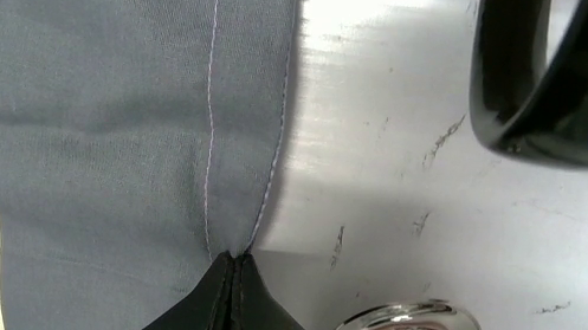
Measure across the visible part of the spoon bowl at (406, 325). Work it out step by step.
True size ≈ 3.5 cm
Opposite edges: (340, 324), (478, 324)
Apparent size = 478 − 340 = 138 px
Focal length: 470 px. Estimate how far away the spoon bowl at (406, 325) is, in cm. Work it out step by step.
Depth = focal length × true size ÷ apparent size = 470 × 3.5 ÷ 138 = 11.9 cm
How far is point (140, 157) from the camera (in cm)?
13.9
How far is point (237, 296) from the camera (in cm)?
10.7
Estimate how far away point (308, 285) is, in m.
0.143
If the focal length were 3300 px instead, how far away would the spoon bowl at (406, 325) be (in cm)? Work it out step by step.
Depth = focal length × true size ÷ apparent size = 3300 × 3.5 ÷ 138 = 83.7 cm
